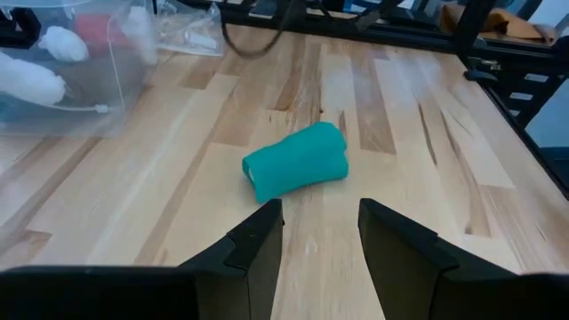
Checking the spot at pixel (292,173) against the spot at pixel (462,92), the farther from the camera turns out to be the spot at pixel (462,92).
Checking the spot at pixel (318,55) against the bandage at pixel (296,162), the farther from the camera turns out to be the spot at pixel (318,55).
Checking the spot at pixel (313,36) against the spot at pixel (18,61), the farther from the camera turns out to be the spot at pixel (313,36).
